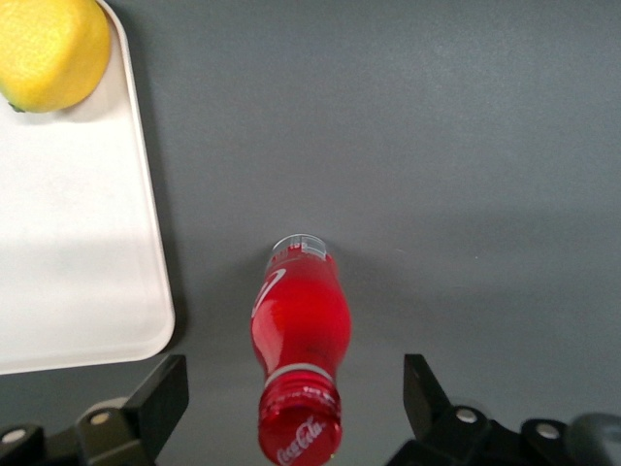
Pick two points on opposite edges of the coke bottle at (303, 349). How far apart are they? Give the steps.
Actual size ≈ 4.1 cm
Edges: (254, 349), (346, 349)
Size in the image = 346 − 254 = 92 px
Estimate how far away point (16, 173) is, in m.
0.263
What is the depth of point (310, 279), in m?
0.189
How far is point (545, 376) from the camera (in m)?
0.322
